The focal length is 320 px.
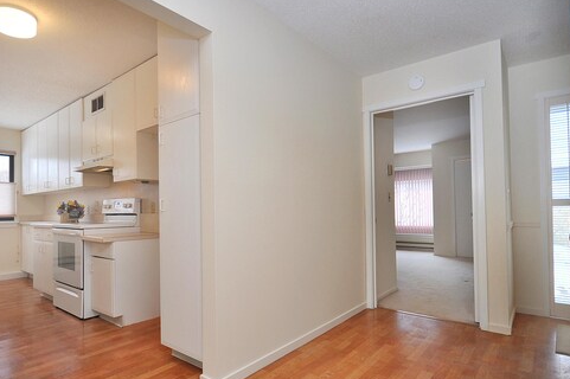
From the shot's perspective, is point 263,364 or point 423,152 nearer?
point 263,364

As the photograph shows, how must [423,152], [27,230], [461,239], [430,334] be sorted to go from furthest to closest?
[423,152] > [461,239] > [27,230] > [430,334]

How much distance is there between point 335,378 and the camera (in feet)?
6.65

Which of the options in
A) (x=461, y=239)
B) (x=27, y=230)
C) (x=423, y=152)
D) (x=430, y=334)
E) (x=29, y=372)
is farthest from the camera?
(x=423, y=152)

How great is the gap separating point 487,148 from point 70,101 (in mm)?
4757

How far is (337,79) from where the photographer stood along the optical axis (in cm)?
321

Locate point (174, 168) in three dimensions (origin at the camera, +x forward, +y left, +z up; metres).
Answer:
(2.16, 0.77, 0.14)

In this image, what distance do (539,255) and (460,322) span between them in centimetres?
122

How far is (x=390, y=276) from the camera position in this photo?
163 inches

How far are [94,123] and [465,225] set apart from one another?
732 centimetres

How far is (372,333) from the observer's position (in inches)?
110

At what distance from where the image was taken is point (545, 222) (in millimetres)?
3514

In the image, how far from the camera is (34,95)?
3.72m

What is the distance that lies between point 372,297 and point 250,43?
9.14ft

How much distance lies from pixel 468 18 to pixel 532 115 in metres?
1.60

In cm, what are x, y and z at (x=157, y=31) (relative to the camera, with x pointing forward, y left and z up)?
(255, 104, 127)

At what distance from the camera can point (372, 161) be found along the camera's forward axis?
11.8ft

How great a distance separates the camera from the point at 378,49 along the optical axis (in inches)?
120

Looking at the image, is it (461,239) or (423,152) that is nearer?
(461,239)

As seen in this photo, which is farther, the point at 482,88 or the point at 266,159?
the point at 482,88

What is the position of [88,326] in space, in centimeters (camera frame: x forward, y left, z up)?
(282, 186, -129)

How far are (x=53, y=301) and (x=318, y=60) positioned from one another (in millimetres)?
3852

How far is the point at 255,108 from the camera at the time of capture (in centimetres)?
221
